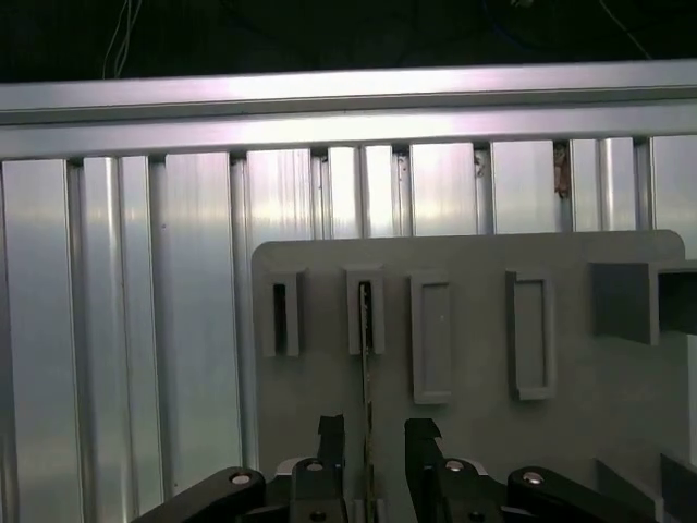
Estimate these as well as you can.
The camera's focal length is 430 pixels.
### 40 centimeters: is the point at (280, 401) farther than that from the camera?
Nope

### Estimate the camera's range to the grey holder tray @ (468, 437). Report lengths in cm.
Around 20.4 centimeters

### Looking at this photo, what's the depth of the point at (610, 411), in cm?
Around 20.4 centimeters

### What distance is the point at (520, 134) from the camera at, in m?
Around 0.211 meters

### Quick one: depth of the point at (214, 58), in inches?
Around 40.6 inches

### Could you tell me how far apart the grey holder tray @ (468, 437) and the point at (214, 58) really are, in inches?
Around 42.6 inches

